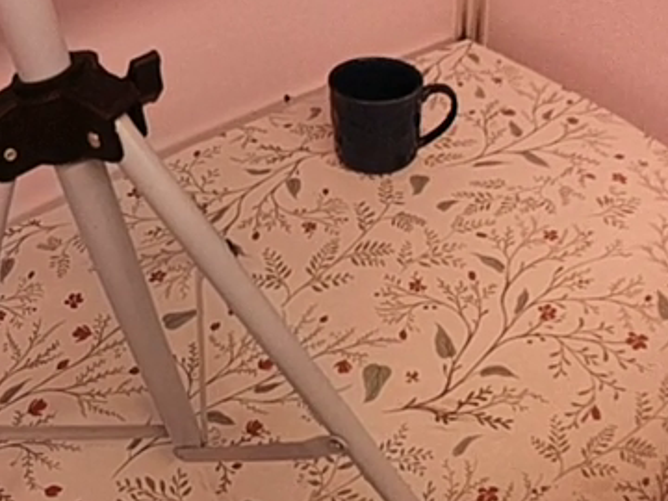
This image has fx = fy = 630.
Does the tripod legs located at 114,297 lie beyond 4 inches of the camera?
yep
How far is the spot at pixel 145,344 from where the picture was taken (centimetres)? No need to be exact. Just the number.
28
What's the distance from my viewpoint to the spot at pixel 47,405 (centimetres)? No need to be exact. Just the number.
42
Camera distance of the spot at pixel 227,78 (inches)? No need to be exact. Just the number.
27
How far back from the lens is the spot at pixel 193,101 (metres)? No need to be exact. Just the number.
0.67
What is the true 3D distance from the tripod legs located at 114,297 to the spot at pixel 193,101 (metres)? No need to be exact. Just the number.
0.45
